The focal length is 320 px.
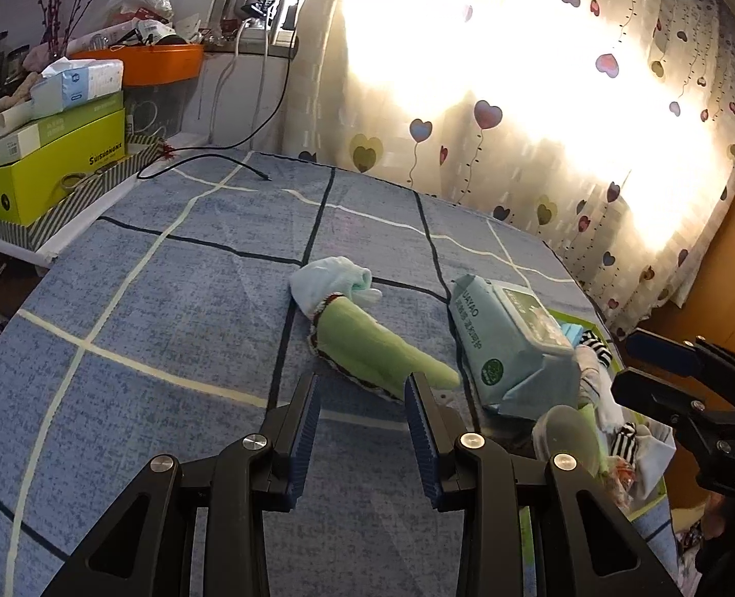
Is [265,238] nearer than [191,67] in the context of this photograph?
Yes

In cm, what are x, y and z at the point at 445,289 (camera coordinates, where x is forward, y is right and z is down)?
(36.8, 9.3, -1.1)

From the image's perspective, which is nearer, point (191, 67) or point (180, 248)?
point (180, 248)

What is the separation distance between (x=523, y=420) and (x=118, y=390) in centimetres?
33.4

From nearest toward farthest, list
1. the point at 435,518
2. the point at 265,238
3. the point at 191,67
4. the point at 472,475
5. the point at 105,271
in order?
1. the point at 472,475
2. the point at 435,518
3. the point at 105,271
4. the point at 265,238
5. the point at 191,67

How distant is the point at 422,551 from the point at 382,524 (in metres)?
0.03

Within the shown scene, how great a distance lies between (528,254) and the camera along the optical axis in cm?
55.9

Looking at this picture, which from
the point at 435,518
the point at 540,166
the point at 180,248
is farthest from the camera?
the point at 540,166

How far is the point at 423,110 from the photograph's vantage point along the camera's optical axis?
0.52m

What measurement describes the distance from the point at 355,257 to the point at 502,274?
0.790 ft

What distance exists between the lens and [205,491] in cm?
6.1

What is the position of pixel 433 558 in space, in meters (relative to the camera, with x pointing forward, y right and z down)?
(0.150, 0.044, 0.169)

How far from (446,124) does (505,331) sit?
49.8cm

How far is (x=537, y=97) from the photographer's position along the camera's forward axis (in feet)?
1.68

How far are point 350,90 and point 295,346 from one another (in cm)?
49.4

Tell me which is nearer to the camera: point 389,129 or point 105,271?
point 105,271

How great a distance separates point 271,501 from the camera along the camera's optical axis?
6.4cm

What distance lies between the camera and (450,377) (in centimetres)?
20.7

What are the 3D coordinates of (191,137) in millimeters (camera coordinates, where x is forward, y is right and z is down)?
(546, -381, -355)

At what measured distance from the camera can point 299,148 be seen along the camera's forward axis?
0.53 m

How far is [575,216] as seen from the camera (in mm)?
648

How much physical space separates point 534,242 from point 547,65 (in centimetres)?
41.3

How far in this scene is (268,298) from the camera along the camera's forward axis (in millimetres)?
273
